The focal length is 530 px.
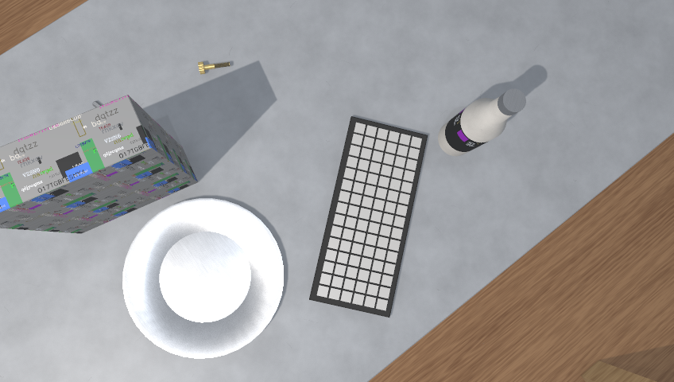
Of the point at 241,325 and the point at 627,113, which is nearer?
the point at 241,325

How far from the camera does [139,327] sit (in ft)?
2.579

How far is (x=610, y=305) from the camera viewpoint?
5.833ft

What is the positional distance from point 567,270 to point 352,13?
1.298 meters

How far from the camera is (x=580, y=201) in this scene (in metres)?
0.890

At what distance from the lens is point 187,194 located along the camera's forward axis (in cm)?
82.9

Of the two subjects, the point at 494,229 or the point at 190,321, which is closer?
the point at 190,321

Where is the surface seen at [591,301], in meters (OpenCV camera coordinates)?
(0.860, 0.372, 1.774)

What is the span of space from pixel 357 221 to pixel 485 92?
1.030 ft

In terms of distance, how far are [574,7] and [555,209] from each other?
361 mm

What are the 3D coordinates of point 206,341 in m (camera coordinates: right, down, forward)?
(-0.198, 0.227, 0.797)

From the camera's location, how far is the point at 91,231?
2.654 ft

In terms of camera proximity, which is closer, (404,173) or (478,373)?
(404,173)

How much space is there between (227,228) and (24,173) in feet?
1.098

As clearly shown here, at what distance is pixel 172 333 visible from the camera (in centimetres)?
79.3

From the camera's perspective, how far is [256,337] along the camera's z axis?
816mm

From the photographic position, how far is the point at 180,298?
807 mm
